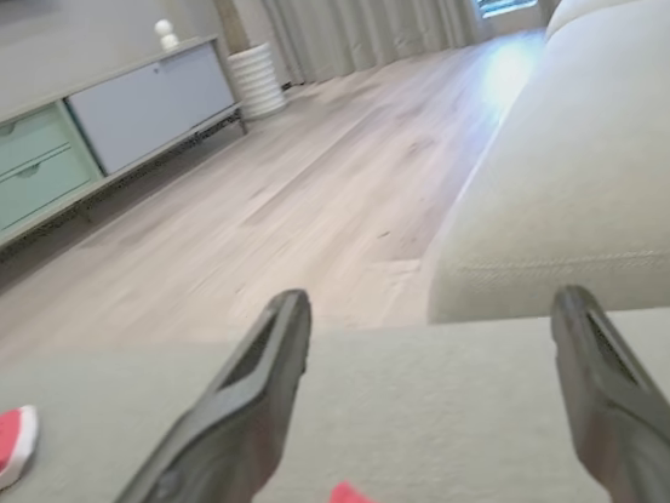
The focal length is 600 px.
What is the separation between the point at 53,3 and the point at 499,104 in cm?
195.1

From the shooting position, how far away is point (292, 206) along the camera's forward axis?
1925 mm

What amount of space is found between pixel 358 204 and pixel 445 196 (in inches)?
11.08

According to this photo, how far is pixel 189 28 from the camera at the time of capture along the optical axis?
132.75 inches

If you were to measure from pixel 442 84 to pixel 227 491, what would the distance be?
2.870m

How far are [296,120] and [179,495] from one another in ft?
10.191

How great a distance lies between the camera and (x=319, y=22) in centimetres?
383.7

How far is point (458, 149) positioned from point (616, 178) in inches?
54.37

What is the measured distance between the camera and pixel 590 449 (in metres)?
0.080

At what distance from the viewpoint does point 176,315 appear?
1497mm

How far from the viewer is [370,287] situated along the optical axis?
4.179 ft

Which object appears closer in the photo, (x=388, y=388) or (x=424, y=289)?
(x=388, y=388)

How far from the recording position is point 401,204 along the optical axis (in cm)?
163.5

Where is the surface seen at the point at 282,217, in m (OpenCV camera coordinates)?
(-0.153, -0.102, 1.850)

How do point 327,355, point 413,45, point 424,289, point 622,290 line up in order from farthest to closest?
point 413,45 → point 424,289 → point 622,290 → point 327,355

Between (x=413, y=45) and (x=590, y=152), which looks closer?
(x=590, y=152)

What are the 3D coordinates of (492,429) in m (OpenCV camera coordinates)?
(0.076, 0.087, 0.280)

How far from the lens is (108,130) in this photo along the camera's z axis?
8.019 feet

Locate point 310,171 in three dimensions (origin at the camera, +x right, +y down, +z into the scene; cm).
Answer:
(-8.3, -29.0, 221.5)

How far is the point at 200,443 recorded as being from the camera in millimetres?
81

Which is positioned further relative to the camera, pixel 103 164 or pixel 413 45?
pixel 413 45

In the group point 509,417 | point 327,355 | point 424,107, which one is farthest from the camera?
point 424,107

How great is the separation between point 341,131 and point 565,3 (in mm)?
1142
